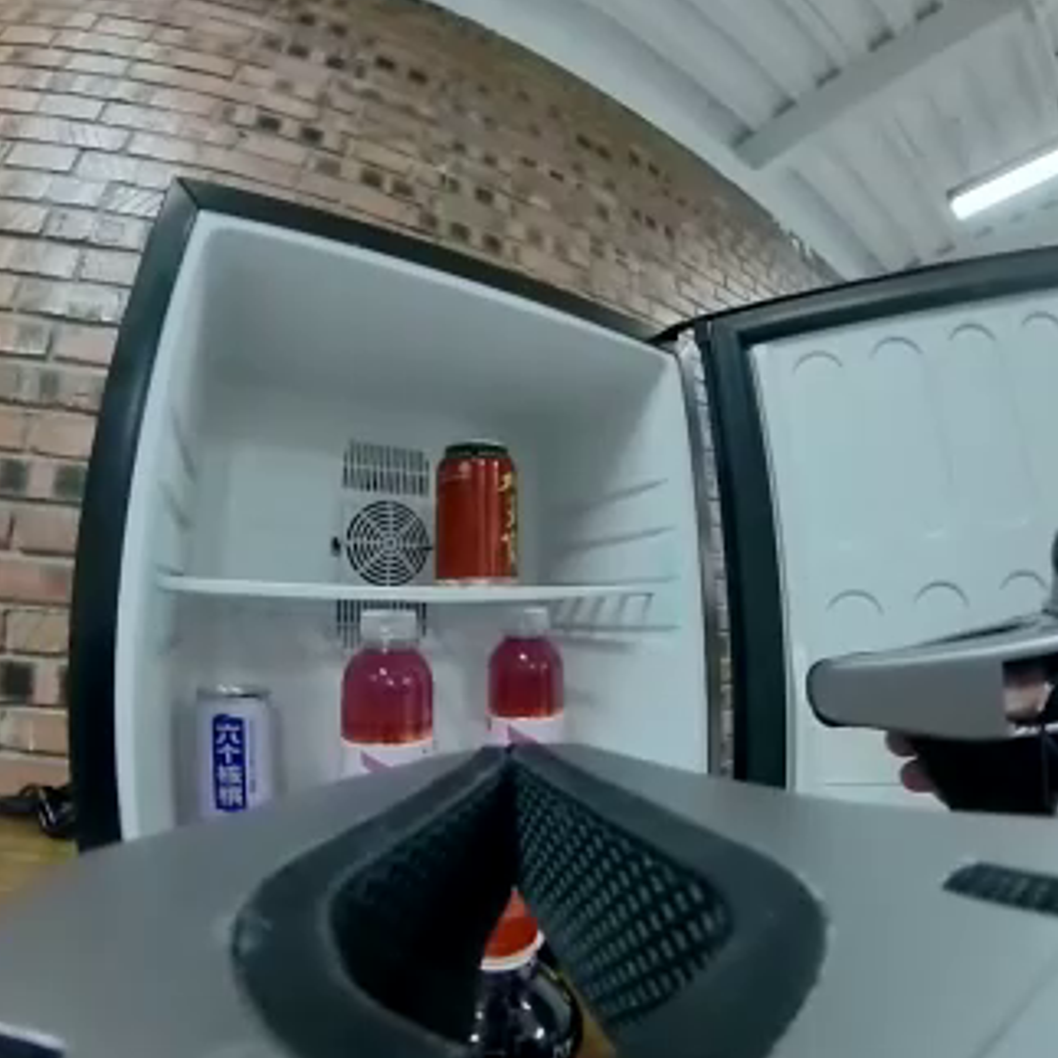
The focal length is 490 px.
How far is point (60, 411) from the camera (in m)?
0.490
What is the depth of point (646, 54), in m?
1.426
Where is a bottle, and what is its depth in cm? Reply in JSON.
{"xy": [388, 692], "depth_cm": 30.8}
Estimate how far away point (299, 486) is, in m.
0.432
